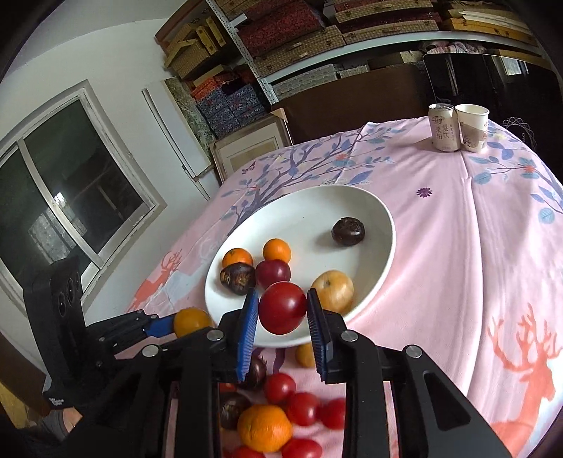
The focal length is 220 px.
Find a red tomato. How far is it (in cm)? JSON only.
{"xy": [282, 307], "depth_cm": 11.4}
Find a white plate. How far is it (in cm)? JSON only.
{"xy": [373, 226], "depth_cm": 24.5}
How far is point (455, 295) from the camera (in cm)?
15.4
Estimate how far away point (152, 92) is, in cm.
105.0
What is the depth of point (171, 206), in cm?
132.0
